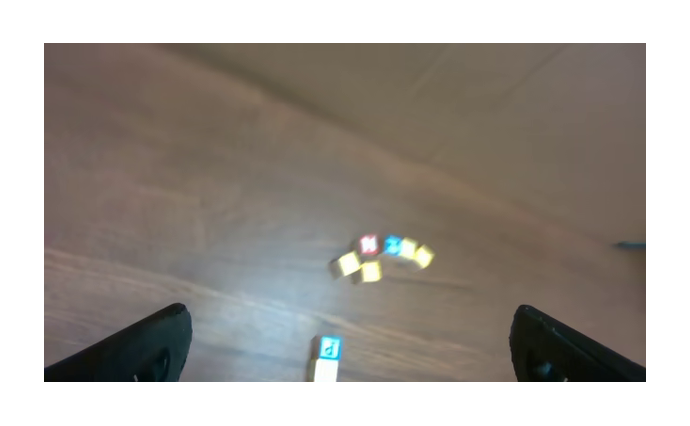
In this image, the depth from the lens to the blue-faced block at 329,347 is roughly 43.0 centimetres.
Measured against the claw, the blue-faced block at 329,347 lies left.
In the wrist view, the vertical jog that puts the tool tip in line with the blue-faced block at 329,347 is 28.7 centimetres down.
